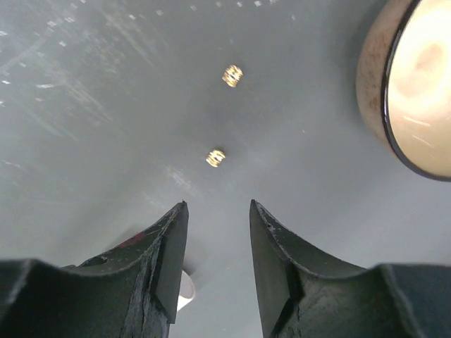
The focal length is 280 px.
How far past the fingertips, in the pointing direction, is the wooden bowl at 409,85?
[A] 0.092 m
[B] 0.139 m
[C] 0.211 m
A
Is the wooden bowl at 409,85 found on the right side of the jaws from the camera's view?
[A] Yes
[B] No
A
